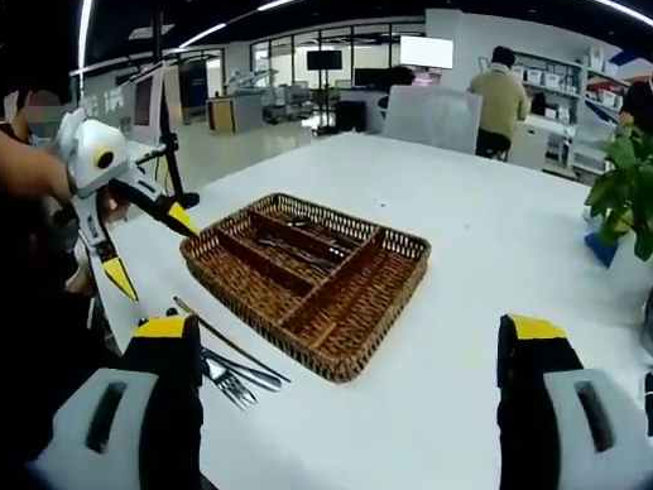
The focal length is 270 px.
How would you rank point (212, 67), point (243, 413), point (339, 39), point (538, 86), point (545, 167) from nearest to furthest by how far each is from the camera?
point (243, 413) → point (545, 167) → point (538, 86) → point (339, 39) → point (212, 67)

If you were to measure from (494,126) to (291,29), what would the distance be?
17.830 ft

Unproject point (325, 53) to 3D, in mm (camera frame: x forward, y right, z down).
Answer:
(3614, -70, -3159)

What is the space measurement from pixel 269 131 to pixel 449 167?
452.0cm

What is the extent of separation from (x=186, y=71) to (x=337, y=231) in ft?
21.529

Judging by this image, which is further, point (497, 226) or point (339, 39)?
point (339, 39)

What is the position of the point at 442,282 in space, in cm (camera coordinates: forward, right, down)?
(39.2, 18.1, 6.3)

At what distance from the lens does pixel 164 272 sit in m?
0.432

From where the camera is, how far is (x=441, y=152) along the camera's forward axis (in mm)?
1025

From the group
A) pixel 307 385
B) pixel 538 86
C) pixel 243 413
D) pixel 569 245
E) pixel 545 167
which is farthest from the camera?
pixel 538 86

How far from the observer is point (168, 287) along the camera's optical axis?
1.311 ft

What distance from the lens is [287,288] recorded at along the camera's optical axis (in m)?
0.391

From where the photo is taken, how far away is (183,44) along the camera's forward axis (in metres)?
4.327

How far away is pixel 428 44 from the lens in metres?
2.272

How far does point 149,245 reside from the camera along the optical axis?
50.1 centimetres

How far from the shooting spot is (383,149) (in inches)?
41.59

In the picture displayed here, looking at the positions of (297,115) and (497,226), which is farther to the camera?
(297,115)

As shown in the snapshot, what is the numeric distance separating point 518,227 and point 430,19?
211.63 inches

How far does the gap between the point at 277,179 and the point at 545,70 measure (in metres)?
5.071

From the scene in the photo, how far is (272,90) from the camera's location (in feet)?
15.875

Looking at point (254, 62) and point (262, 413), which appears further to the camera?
point (254, 62)

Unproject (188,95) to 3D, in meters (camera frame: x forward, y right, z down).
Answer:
(4.895, -3.308, -3.323)

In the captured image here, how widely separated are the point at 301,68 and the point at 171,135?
5741 mm
